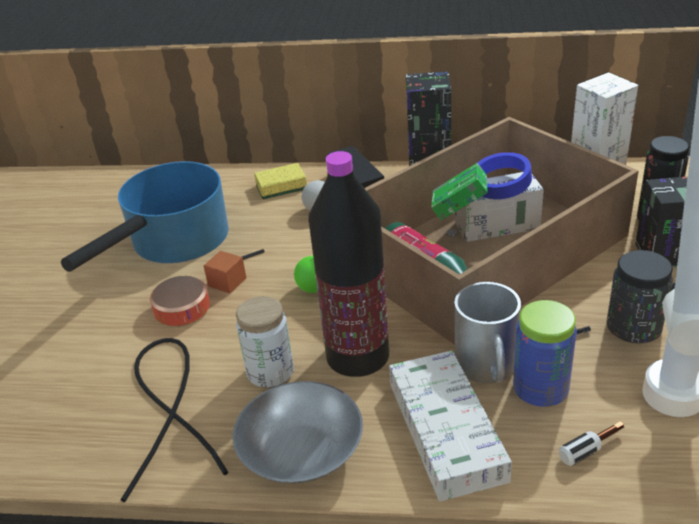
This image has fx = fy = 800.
How far are the screwdriver seen at x=585, y=444 and the pot seen at x=168, y=230 from each other?
0.71 m
Is the sponge seen at x=280, y=181 more distant from the camera than 2.9 m?
no
Let me know the depth of the box seen at x=501, y=212.
1.28 m
How much distance separates the camera from the screwdriver seen at x=585, y=444?
0.93 m
